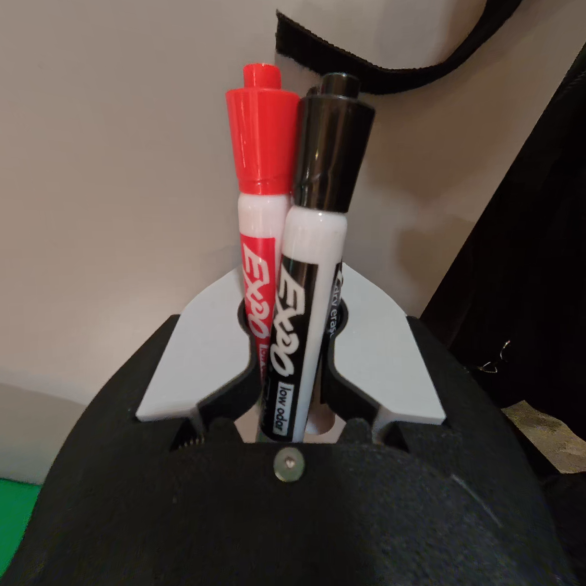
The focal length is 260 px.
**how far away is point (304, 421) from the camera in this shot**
9.1 centimeters

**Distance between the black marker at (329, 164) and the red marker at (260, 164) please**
1.9 centimeters

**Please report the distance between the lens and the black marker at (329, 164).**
5.8 centimeters

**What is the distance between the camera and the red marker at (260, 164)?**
6.6 centimeters

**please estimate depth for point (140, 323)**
15.4 centimeters

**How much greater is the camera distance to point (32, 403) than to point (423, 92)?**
5.2 centimeters

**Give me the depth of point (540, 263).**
20.8 centimeters

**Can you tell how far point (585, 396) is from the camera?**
20.6 centimeters

